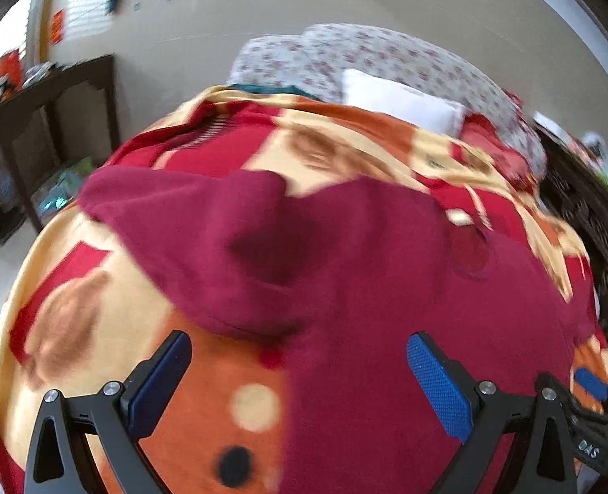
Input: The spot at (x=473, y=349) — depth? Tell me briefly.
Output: 0.180 metres or so.
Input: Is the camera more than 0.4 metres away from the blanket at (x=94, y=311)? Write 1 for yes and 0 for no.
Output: 0
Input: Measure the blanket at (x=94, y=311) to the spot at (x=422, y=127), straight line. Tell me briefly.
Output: Somewhere around 0.820 metres.
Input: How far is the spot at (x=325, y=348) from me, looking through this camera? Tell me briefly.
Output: 0.172 metres or so.
